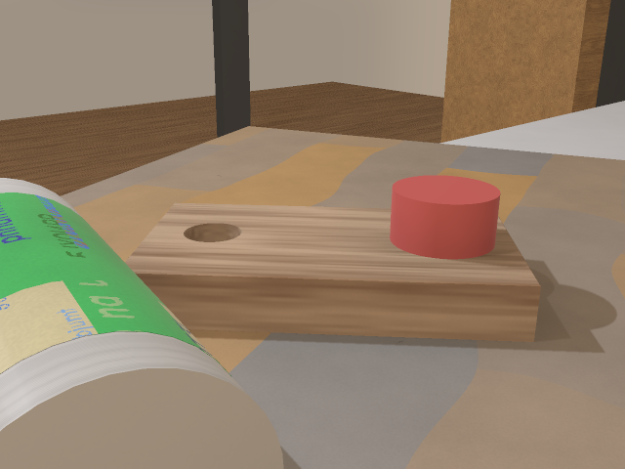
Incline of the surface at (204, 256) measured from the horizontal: 0°
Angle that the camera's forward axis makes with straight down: 70°
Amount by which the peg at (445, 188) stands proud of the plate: 22 mm
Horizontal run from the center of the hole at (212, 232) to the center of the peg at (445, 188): 97 mm
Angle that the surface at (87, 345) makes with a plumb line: 88°
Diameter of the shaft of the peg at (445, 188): 43 mm
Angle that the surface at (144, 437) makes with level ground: 90°
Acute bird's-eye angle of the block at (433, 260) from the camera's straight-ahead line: 87°
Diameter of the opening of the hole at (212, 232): 25 mm
